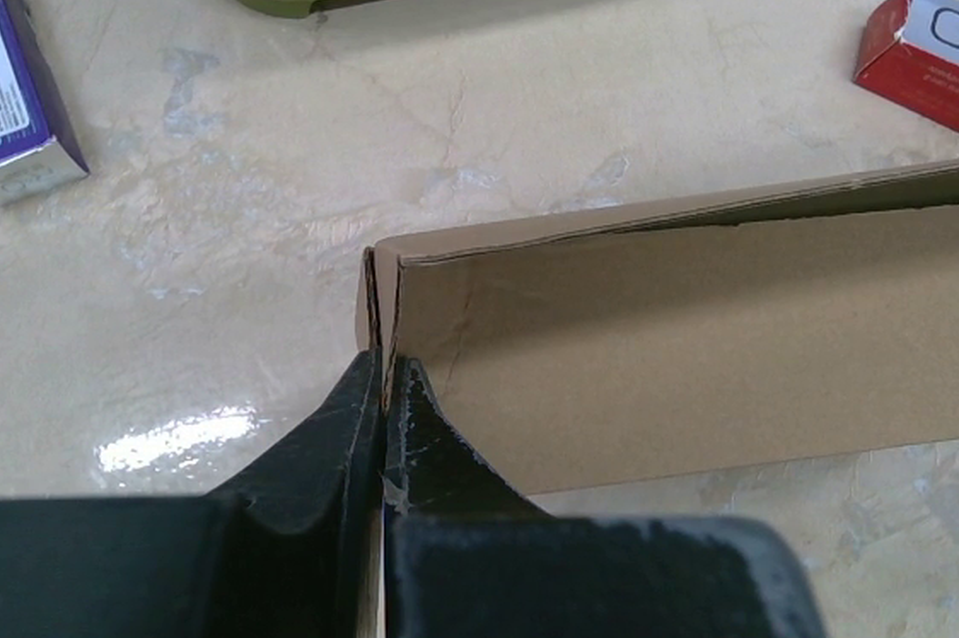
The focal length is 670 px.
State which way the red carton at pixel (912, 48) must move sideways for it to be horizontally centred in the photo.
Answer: Left.
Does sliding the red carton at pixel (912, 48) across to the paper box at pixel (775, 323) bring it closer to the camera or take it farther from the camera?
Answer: Closer.
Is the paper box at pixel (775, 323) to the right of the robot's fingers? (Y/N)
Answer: Y.
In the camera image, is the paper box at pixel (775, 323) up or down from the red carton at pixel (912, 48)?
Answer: Down.
